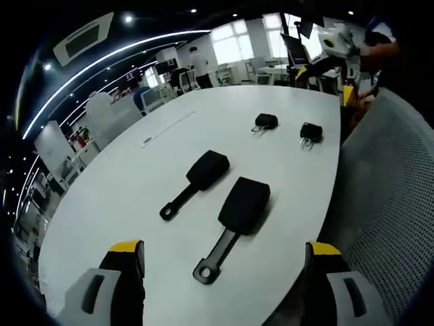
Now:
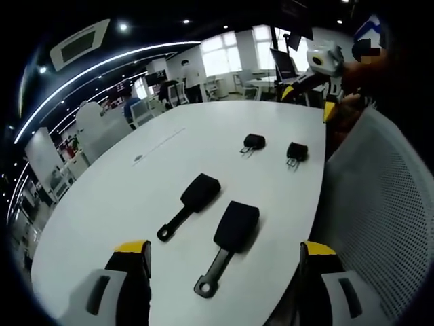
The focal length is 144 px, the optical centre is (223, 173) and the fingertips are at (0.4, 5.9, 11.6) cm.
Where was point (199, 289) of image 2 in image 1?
[199, 274]
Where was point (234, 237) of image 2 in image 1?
[241, 217]
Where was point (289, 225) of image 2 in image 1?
[303, 206]
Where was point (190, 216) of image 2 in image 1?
[196, 194]
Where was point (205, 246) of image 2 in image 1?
[209, 225]
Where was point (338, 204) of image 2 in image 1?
[353, 193]
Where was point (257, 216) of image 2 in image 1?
[267, 194]
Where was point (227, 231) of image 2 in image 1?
[233, 211]
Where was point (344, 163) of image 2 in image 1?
[358, 150]
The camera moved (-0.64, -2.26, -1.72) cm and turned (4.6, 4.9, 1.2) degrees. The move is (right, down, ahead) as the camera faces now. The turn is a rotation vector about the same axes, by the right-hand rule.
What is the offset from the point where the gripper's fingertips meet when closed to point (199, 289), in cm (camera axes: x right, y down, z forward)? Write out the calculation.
Same point in image 1: (199, 274)
Lens distortion: too large to triangulate
Depth by eye: about 15.5 cm
Right of the camera: about -3.4 cm
Down from the camera: about 16.6 cm
From the fingertips = (right, down, depth) - fingertips = (-3.4, 16.6, 15.5) - (0.4, 5.9, 11.6) = (-3.8, 10.7, 3.9) cm
Between the fingers? no
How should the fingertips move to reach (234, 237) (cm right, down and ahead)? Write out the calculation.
Same point in image 1: (241, 217)
Lens distortion: small
Corrected for the turn = (241, 217) rotated by (-4.6, -4.9, -1.2) degrees = (230, 229)
Disparity in y = 229 - 237 = -8 px, too small to triangulate
Depth by eye: about 18.8 cm
Right of the camera: about 1.5 cm
Down from the camera: about 9.0 cm
From the fingertips = (right, down, depth) - fingertips = (1.5, 9.0, 18.8) - (0.4, 5.9, 11.6) = (1.1, 3.1, 7.2) cm
Between the fingers? no
